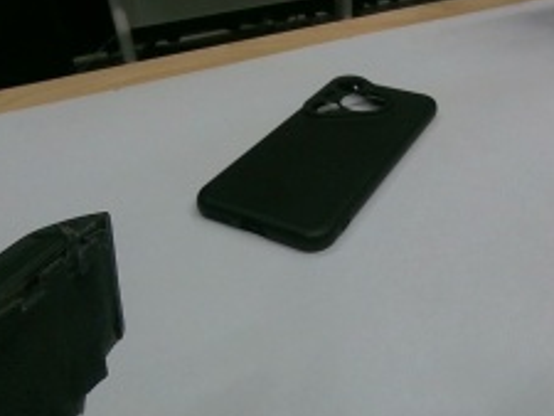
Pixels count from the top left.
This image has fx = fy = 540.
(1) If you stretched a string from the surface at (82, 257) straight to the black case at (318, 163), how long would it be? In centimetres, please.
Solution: Best guess: 21.8 cm.
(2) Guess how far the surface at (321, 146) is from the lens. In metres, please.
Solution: Approximately 0.304 m.
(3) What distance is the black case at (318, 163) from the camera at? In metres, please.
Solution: 0.290 m from the camera.
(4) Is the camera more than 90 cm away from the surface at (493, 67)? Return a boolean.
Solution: false
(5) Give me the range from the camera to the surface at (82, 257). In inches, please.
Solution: Close to 3.2 in.
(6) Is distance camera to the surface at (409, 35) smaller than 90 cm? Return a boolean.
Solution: true
